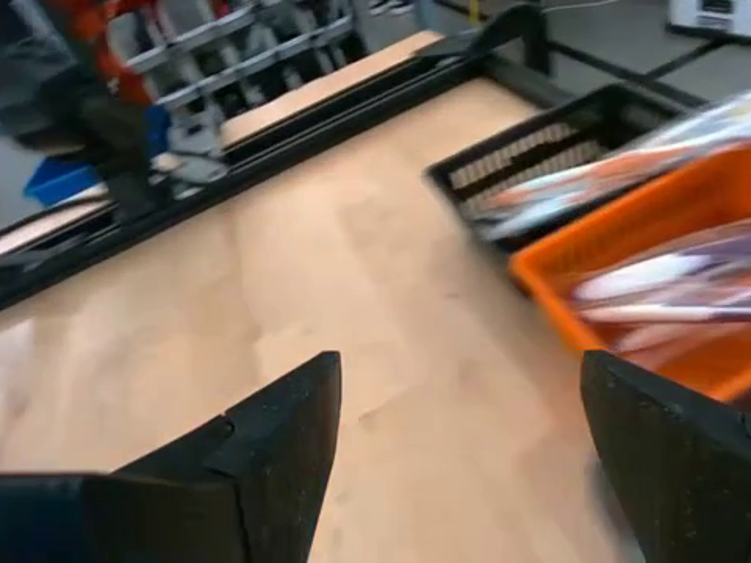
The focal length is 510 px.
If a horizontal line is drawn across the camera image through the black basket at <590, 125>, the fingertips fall below it.
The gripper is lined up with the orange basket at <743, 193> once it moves 17.2 cm to the right and 0.5 cm up.
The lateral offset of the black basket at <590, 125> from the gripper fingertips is 11.6 cm to the right.
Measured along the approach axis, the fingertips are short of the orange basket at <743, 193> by 17.9 cm.
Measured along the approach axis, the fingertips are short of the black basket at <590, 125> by 27.8 cm.
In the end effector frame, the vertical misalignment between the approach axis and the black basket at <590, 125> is 3.5 cm up.
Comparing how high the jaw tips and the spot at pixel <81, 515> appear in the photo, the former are higher.
